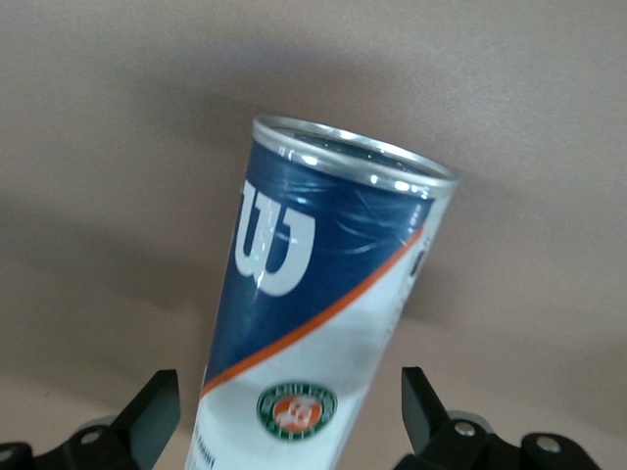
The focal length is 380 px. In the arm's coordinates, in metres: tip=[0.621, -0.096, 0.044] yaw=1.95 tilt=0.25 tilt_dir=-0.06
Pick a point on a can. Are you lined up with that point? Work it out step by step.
Can: pixel (323, 305)
Going straight down, the gripper lands at: (290, 374)
Offset right in the image ≈ 0.017 m
Offset up in the image ≈ 0.053 m
Image right, in the arm's axes = (cos(yaw), sin(yaw)) = (cos(1.95), sin(1.95)) = (-0.370, 0.929)
Image up, in the arm's axes = (-sin(yaw), cos(yaw)) = (-0.929, -0.370)
Move = offset right × image right + offset up × image up = 0.017 × (-0.370, 0.929) + 0.053 × (-0.929, -0.370) = (-0.056, -0.004) m
New position = tip + move = (0.621, -0.096) + (-0.056, -0.004) = (0.565, -0.100) m
Length of the move = √((-0.056)² + (-0.004)²) = 0.056 m
Lined up (within 0.02 m)? 0.056 ≥ 0.02, so no
